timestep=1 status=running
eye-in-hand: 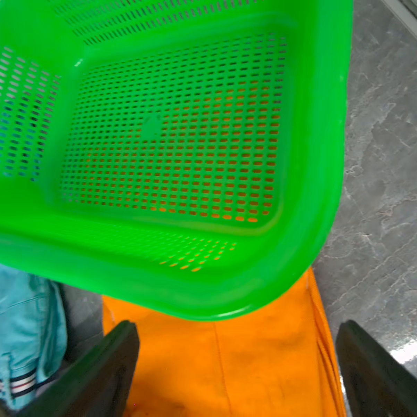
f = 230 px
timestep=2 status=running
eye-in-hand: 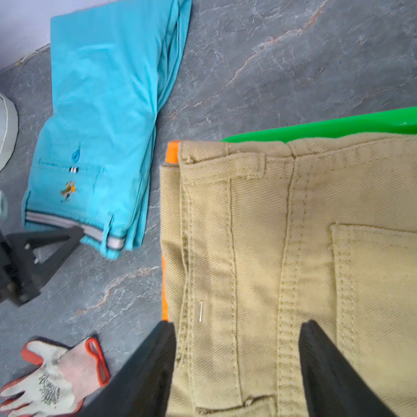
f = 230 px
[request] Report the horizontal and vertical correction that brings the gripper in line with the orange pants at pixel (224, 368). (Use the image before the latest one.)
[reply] Left: 8 mm, down: 131 mm.
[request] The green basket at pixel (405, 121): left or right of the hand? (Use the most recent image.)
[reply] Right.
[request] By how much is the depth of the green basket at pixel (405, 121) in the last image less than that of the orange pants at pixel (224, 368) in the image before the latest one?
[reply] 55 mm.
